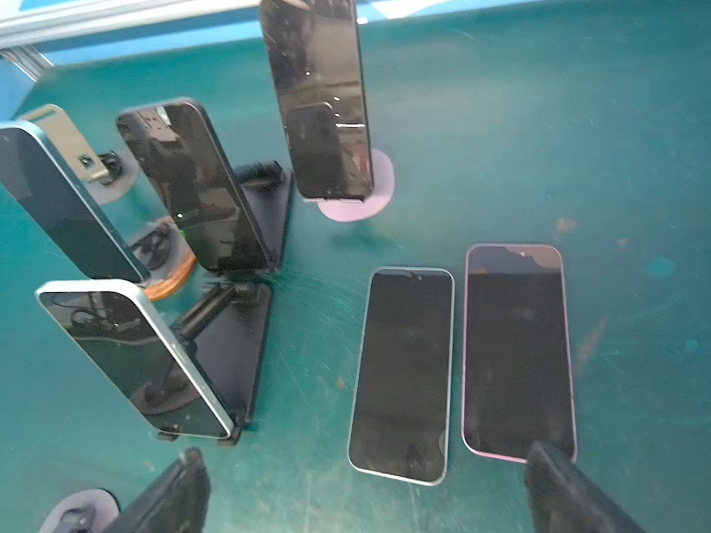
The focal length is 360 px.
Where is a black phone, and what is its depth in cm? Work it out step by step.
Position in the image: (401, 399)
Opposite edges: (358, 372), (450, 377)
Span in the image = sqrt((450 - 358)^2 + (377 - 372)^2) = 92 px
True span: about 7.2 cm
Depth = focal length * true span / span in the image = 360 * 7.2 / 92 = 28.2 cm
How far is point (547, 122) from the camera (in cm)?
34.9
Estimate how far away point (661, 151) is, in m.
0.308
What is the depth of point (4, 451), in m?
0.344
